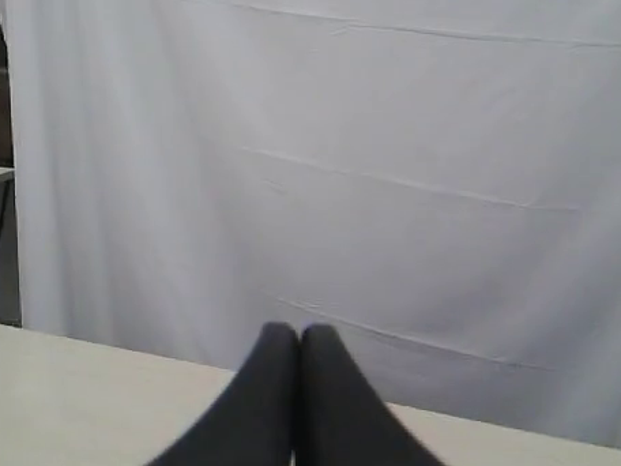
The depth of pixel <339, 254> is 110 cm.
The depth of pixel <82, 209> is 111 cm.
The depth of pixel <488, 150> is 100 cm.
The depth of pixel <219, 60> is 101 cm.
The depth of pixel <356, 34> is 98 cm.
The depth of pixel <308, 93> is 101 cm.
